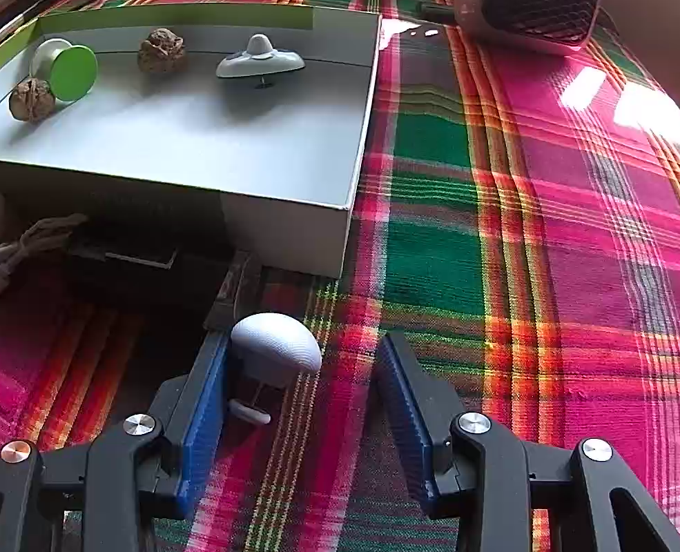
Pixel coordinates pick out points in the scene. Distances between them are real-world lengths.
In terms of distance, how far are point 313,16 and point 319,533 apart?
232mm

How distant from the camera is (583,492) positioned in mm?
62

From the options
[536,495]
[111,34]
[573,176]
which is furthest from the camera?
[111,34]

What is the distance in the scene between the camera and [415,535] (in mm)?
102

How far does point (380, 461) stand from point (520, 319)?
0.070 meters

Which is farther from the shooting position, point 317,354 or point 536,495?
point 317,354

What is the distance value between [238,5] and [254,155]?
0.101m

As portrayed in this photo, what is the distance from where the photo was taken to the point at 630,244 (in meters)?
0.166

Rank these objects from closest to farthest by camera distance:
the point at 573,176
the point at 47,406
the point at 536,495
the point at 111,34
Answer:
the point at 536,495 < the point at 47,406 < the point at 573,176 < the point at 111,34

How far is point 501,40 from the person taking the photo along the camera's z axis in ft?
0.840

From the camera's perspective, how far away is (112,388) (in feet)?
0.383

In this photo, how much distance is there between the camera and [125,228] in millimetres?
131

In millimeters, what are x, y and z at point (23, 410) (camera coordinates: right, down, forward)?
(-102, 48, 106)

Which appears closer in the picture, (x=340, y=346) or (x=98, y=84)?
(x=340, y=346)

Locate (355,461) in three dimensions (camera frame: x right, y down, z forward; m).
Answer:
(0.005, 0.053, 0.113)

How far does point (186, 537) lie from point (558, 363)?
0.129 m

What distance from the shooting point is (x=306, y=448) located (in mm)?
114

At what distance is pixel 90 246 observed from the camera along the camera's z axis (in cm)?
12.0

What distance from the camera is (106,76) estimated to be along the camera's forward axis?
0.208 metres

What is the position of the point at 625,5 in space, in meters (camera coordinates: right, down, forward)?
(0.391, -0.339, 0.381)

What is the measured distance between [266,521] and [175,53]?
0.217 m

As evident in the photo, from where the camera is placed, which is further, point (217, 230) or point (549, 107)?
point (549, 107)

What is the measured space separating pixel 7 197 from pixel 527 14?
1.064 feet
